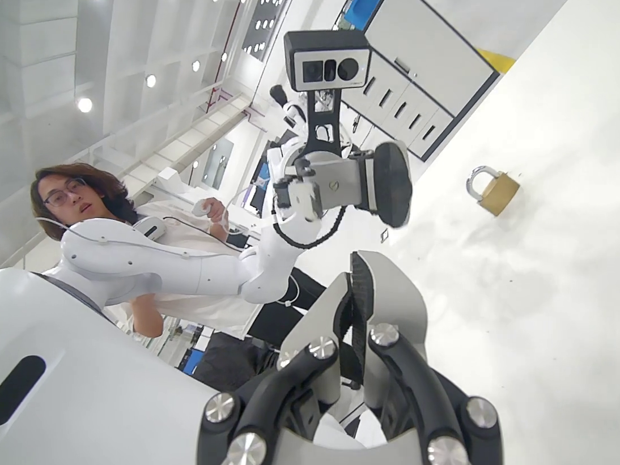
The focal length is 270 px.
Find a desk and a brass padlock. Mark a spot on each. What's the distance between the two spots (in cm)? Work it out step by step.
Desk: pixel (595, 280), depth ~ 20.6 cm
Brass padlock: pixel (494, 192), depth ~ 32.3 cm
Difference in the image plane ~ 10.4 cm
Depth difference = 32.3 - 20.6 = 11.7 cm
Distance = sqrt(difference in the image plane**2 + depth difference**2) = sqrt(10.4**2 + 11.7**2) = 15.7 cm
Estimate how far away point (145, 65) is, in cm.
365.4
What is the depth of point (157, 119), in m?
4.374
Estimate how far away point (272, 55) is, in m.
5.416
